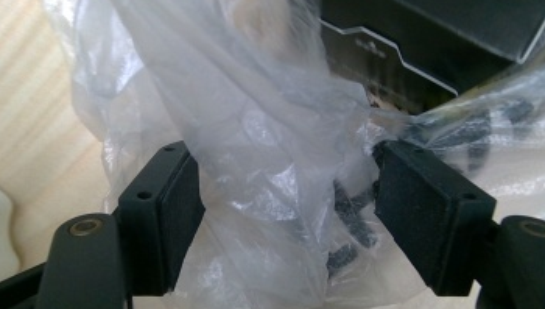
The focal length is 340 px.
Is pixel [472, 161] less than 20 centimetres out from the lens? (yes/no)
yes
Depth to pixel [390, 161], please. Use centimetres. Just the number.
9.2
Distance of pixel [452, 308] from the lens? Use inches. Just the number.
4.4
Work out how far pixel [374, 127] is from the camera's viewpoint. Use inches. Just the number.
3.9
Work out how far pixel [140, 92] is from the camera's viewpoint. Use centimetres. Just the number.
10.7
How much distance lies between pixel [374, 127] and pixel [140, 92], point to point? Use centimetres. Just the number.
7.2
